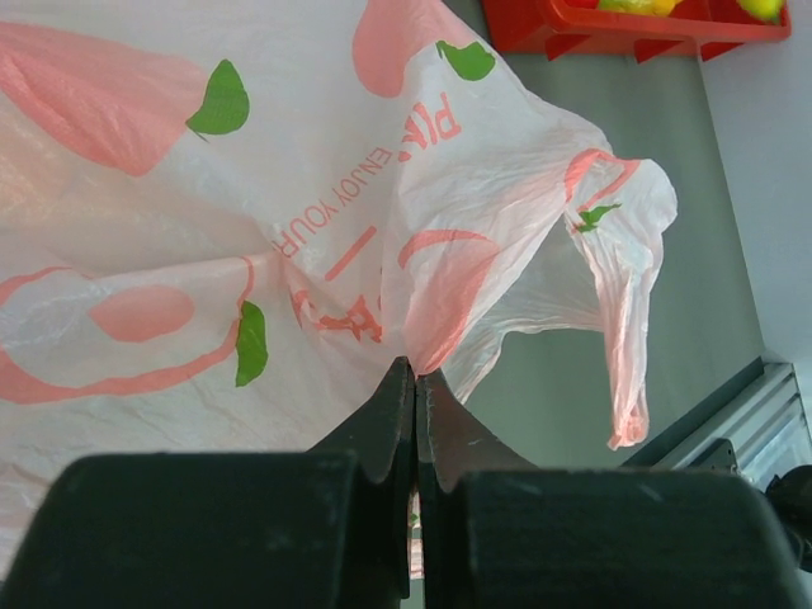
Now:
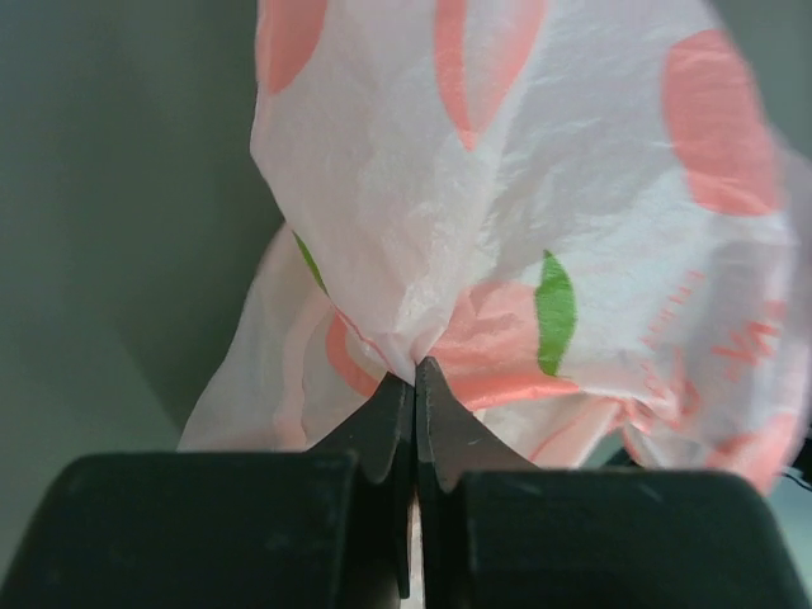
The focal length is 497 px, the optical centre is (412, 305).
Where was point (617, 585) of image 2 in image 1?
on the gripper
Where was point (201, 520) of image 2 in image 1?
on the gripper
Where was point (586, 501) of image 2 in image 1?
on the gripper
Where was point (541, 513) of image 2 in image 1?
on the gripper
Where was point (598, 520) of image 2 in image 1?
on the gripper
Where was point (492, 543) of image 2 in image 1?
on the gripper
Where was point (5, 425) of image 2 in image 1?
out of view
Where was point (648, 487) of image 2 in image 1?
on the gripper
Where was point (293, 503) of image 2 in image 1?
on the gripper
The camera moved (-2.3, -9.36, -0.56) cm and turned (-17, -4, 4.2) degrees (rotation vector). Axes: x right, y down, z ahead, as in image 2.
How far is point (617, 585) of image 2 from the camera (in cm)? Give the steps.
Same point in image 1: it moves with the camera, so can't triangulate
Depth by eye ≈ 2.9 cm
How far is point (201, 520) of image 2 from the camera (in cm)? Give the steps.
Same point in image 1: it moves with the camera, so can't triangulate
Depth by eye ≈ 3.2 cm
